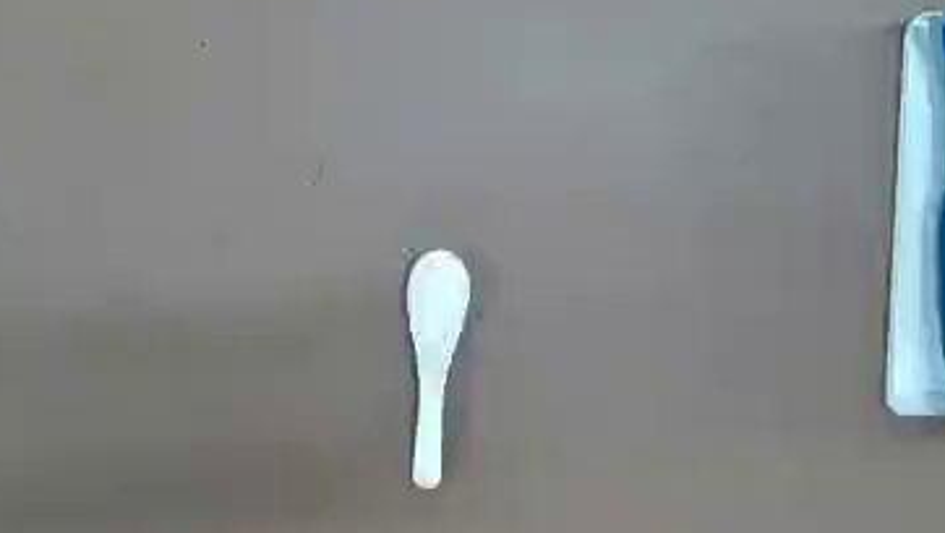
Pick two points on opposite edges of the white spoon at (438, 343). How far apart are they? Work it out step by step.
Real size: about 14.3 cm
Edge pixels: (438, 252), (438, 484)
Apparent size = 484 - 252 = 232 px
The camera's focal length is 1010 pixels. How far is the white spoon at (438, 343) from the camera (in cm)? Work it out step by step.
Depth = focal length * real size / apparent size = 1010 * 14.3 / 232 = 62.3 cm
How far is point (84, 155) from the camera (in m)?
0.591
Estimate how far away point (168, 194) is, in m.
0.596
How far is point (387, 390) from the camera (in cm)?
62.2
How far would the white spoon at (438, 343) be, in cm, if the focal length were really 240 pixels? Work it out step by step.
Depth = focal length * real size / apparent size = 240 * 14.3 / 232 = 14.8 cm
